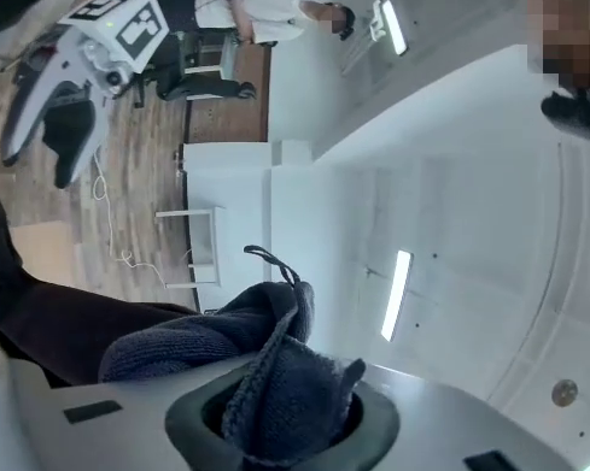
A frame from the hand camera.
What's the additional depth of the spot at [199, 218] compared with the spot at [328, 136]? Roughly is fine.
Approximately 0.6 meters
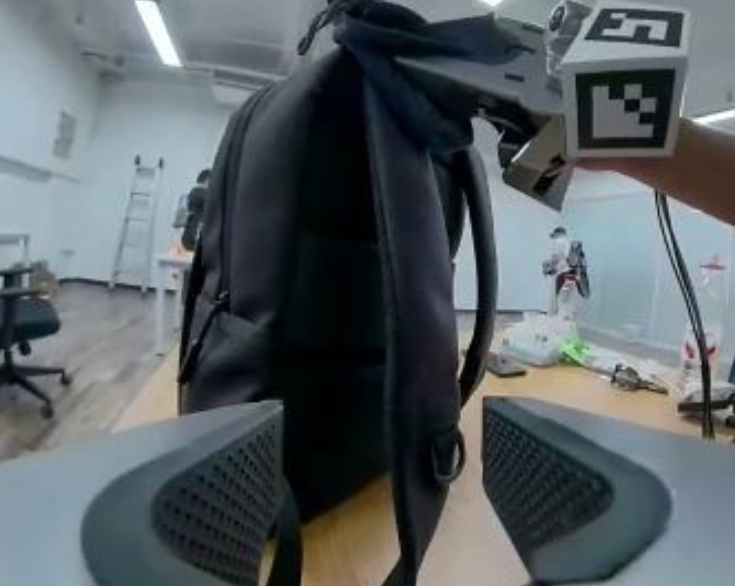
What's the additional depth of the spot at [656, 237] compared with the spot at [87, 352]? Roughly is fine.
Approximately 2.0 meters
